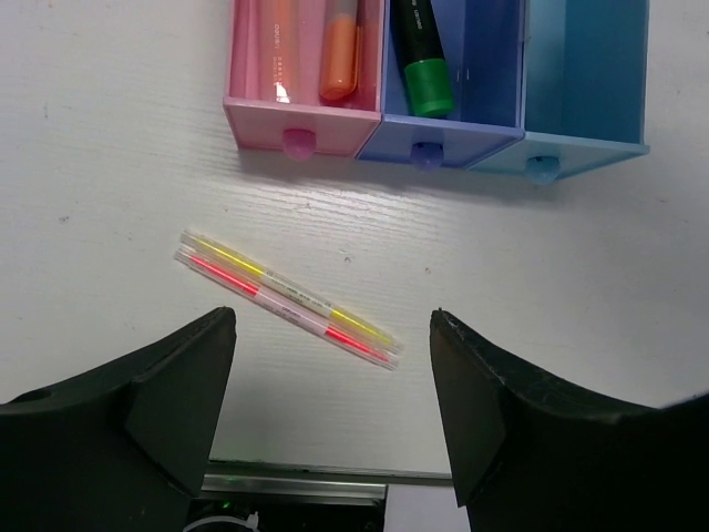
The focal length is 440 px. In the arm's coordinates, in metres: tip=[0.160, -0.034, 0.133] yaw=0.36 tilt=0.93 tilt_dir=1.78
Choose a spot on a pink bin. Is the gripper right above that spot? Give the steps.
Pink bin: at (311, 126)
Going straight down, the gripper lands at: (300, 303)
Error right in the picture: about 0.001 m
Error up in the picture: about 0.093 m
Picture right, in the arm's axes = (cos(yaw), sin(yaw)) = (cos(0.36), sin(0.36)) = (0.936, 0.352)
Picture up, in the arm's axes = (-sin(yaw), cos(yaw)) = (-0.352, 0.936)
Move = error right * picture right + error up * picture up = 0.001 * (0.936, 0.352) + 0.093 * (-0.352, 0.936) = (-0.032, 0.087) m
Goal = tip + move = (0.160, -0.034) + (-0.032, 0.087) = (0.128, 0.053) m
Length of the move = sqrt((-0.032)^2 + 0.087^2) = 0.093 m
Lined up (within 0.02 m)? 0.093 >= 0.02, so no
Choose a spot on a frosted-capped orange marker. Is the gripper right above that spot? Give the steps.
Frosted-capped orange marker: at (338, 72)
Going straight down, the gripper lands at: (300, 303)
Error right in the picture: about 0.019 m
Error up in the picture: about 0.137 m
Picture right, in the arm's axes = (cos(yaw), sin(yaw)) = (cos(0.36), sin(0.36)) = (0.936, 0.352)
Picture up, in the arm's axes = (-sin(yaw), cos(yaw)) = (-0.352, 0.936)
Move = error right * picture right + error up * picture up = 0.019 * (0.936, 0.352) + 0.137 * (-0.352, 0.936) = (-0.030, 0.135) m
Goal = tip + move = (0.160, -0.034) + (-0.030, 0.135) = (0.130, 0.101) m
Length of the move = sqrt((-0.030)^2 + 0.135^2) = 0.138 m
Lined up (within 0.02 m)? 0.138 >= 0.02, so no
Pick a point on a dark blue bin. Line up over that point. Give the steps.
Dark blue bin: at (481, 30)
Going straight down, the gripper lands at: (300, 303)
Error right in the picture: about 0.106 m
Error up in the picture: about 0.167 m
Picture right, in the arm's axes = (cos(yaw), sin(yaw)) = (cos(0.36), sin(0.36)) = (0.936, 0.352)
Picture up, in the arm's axes = (-sin(yaw), cos(yaw)) = (-0.352, 0.936)
Move = error right * picture right + error up * picture up = 0.106 * (0.936, 0.352) + 0.167 * (-0.352, 0.936) = (0.040, 0.194) m
Goal = tip + move = (0.160, -0.034) + (0.040, 0.194) = (0.200, 0.160) m
Length of the move = sqrt(0.040^2 + 0.194^2) = 0.198 m
Lined up before the move (within 0.02 m)? 0.198 >= 0.02, so no
